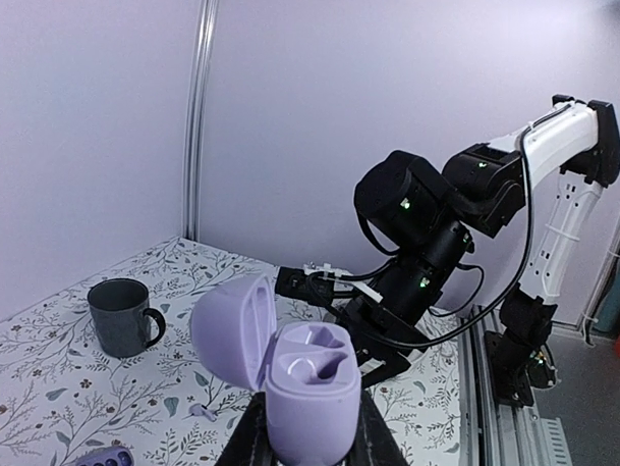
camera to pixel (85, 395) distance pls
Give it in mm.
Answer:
346 mm
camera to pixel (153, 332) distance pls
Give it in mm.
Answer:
494 mm
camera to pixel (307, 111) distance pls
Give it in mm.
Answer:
718 mm
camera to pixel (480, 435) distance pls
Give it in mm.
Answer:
375 mm
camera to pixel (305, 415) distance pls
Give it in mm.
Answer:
63 mm
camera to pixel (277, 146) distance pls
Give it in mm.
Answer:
766 mm
